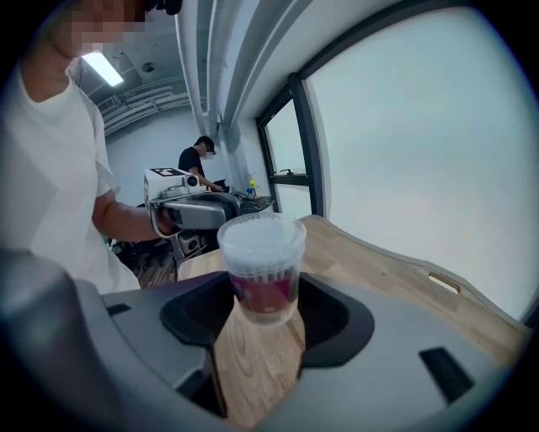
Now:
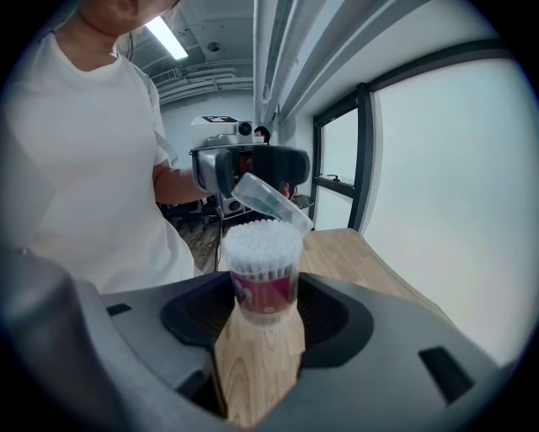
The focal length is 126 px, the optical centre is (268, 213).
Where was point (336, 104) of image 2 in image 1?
[273, 100]
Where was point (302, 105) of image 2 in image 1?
[241, 108]
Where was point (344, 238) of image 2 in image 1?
[307, 226]
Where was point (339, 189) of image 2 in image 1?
[295, 181]
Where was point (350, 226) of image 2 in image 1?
[314, 213]
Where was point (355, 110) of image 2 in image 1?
[291, 101]
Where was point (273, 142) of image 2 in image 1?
[221, 151]
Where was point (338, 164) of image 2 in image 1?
[287, 158]
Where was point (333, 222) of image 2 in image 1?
[297, 213]
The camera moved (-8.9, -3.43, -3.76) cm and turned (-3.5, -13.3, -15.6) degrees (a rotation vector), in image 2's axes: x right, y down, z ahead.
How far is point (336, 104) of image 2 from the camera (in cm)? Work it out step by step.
In image 1: (273, 100)
Lens distortion: too large to triangulate
Estimated depth ≈ 95.6 cm
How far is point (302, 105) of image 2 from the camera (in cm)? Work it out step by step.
In image 1: (241, 108)
Lens distortion: too large to triangulate
Estimated depth ≈ 114.9 cm
